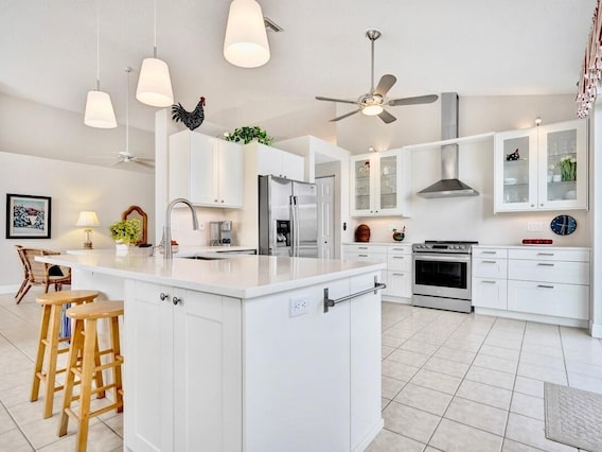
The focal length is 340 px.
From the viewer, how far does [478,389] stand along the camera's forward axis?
7.93ft

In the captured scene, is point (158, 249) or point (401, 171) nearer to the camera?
point (158, 249)

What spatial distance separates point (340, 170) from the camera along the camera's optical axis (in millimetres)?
5851

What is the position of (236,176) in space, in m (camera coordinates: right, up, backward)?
(-0.86, 0.66, -4.54)

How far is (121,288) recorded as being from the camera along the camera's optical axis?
221 centimetres

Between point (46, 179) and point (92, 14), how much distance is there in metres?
3.84

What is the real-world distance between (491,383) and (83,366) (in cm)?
269

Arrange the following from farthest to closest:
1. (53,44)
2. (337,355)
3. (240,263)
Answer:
(53,44) > (240,263) > (337,355)

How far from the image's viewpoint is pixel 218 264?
6.25 ft

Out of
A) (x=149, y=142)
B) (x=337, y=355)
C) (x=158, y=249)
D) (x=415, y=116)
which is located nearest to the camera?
(x=337, y=355)

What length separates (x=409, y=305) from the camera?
5.08 metres

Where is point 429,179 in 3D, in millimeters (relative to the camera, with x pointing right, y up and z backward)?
(2046, 732, -5422)

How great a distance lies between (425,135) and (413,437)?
4.58m

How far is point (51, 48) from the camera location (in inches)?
175

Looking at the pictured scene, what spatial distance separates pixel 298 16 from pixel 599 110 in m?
3.14

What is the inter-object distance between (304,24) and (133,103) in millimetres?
4441

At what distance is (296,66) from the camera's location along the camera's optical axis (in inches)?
172

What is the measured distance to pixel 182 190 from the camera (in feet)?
13.3

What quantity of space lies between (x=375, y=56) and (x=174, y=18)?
7.23ft

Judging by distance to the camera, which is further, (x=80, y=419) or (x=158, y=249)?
(x=158, y=249)

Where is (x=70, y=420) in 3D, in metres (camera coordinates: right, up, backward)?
(-1.37, -1.16, -2.01)

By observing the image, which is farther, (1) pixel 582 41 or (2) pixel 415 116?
(2) pixel 415 116

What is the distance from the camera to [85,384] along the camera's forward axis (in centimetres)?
175
